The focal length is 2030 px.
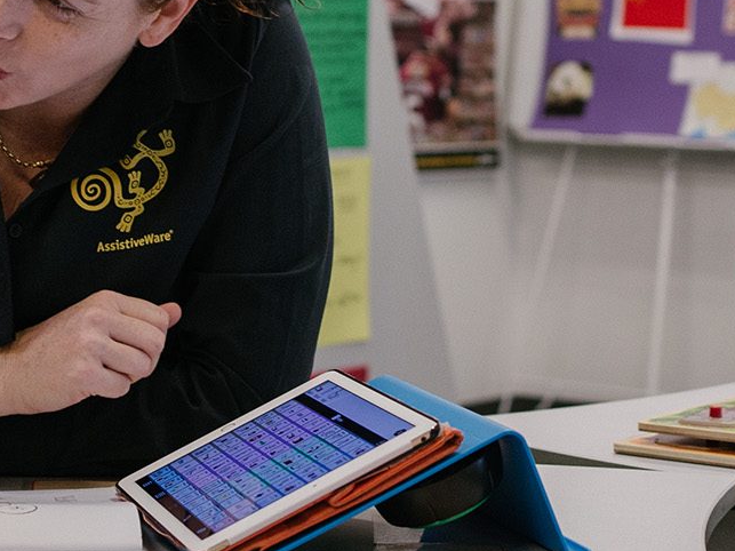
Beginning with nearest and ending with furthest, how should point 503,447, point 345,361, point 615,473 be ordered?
point 503,447 < point 615,473 < point 345,361

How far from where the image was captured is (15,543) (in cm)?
136

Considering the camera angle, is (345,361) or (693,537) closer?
(693,537)

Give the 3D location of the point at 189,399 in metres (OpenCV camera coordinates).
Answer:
(-0.14, 0.10, 1.62)

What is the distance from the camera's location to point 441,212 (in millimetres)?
5027

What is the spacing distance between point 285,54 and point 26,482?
0.41 metres

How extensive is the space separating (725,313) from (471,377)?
68cm

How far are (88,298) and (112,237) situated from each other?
7 cm

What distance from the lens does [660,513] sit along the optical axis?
149cm

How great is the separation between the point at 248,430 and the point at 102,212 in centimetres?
23

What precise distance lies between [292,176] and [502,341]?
3.60m

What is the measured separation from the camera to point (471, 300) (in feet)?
16.9

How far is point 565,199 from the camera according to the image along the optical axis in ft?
16.8

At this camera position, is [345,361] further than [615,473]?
Yes

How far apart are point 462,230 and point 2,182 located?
3504mm

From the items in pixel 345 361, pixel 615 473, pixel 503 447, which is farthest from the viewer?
pixel 345 361

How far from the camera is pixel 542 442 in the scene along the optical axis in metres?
1.82

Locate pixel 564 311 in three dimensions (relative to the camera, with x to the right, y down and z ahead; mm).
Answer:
(505, 92, 5209)

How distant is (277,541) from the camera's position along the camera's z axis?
1316 mm

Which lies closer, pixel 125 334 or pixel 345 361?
pixel 125 334

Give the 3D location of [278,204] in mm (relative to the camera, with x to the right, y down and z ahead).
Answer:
(-73, -59, 1674)

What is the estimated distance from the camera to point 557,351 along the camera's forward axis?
17.1 ft

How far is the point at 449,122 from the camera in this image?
16.4 feet
